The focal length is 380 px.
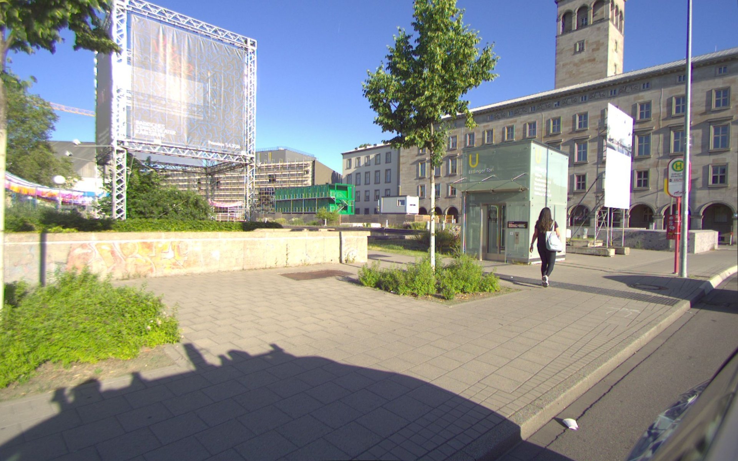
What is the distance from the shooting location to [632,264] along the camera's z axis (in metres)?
14.1

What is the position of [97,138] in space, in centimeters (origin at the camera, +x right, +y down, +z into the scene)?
(-1136, -359, 1625)

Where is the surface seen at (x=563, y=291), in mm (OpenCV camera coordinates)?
(4212, 1319, 8055)

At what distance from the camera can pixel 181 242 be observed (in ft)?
27.9

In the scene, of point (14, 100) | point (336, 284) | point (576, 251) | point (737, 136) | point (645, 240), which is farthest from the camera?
point (737, 136)

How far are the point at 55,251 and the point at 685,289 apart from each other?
1300cm

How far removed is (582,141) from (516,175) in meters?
49.2

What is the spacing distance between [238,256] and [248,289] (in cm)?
255

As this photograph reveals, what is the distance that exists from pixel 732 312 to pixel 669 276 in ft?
12.7

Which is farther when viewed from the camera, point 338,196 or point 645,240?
point 338,196

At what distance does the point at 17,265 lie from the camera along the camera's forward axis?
6.69 metres

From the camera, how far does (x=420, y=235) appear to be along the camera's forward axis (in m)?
19.9

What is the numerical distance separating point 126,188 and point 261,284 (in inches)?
357

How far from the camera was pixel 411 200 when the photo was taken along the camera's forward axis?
63180 mm

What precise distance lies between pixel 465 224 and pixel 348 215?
5663 centimetres

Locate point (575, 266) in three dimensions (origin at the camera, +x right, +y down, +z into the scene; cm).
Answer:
(705, 128, 1272)

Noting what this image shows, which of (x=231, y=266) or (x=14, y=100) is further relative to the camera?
(x=231, y=266)

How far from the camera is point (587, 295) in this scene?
755 cm

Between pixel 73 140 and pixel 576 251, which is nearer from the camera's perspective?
pixel 73 140

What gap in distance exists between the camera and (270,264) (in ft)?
32.6

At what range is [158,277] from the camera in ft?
26.2

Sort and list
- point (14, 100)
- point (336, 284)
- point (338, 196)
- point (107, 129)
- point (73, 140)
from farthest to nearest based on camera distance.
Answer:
point (338, 196) → point (107, 129) → point (73, 140) → point (336, 284) → point (14, 100)

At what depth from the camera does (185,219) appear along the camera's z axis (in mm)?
13769
